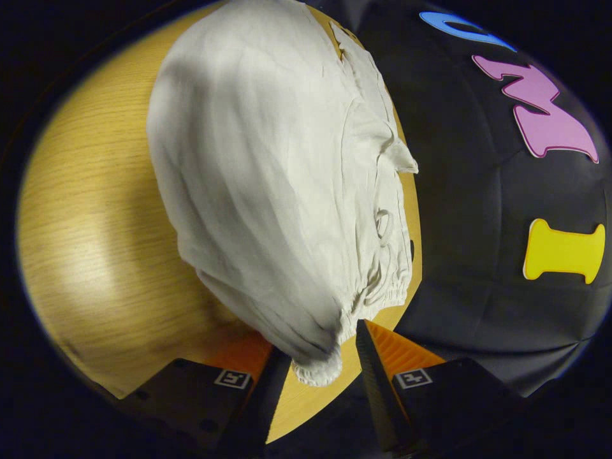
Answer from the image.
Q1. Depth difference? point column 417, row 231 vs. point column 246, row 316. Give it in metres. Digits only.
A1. 0.379

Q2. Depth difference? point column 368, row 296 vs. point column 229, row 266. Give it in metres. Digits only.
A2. 0.095

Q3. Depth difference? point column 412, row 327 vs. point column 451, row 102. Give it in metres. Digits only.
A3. 0.140

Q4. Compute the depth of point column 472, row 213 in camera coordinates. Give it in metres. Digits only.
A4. 0.378

